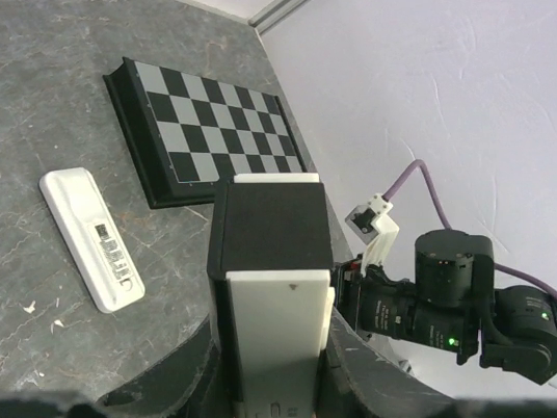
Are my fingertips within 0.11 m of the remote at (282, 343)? yes
